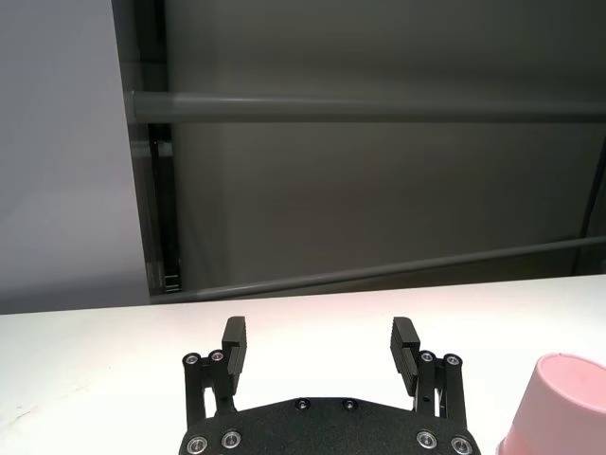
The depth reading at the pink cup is 21.5 cm.
